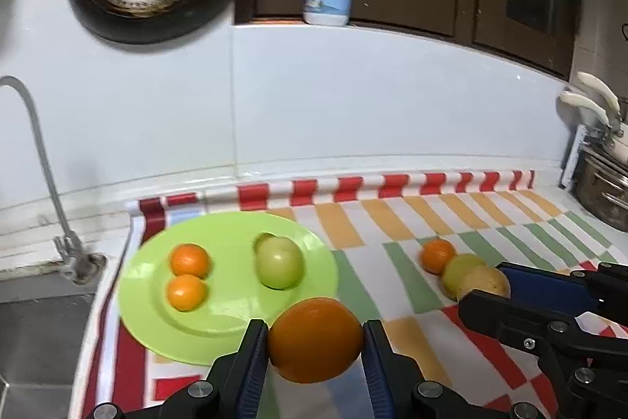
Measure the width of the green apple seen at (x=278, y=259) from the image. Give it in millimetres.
roughly 45 mm

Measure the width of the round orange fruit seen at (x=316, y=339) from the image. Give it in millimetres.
roughly 34 mm

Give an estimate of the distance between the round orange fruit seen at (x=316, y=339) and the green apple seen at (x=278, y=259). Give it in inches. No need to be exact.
roughly 7 in

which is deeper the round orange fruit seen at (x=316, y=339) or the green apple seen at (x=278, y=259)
the green apple

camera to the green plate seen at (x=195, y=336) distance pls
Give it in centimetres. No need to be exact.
roughly 25 cm

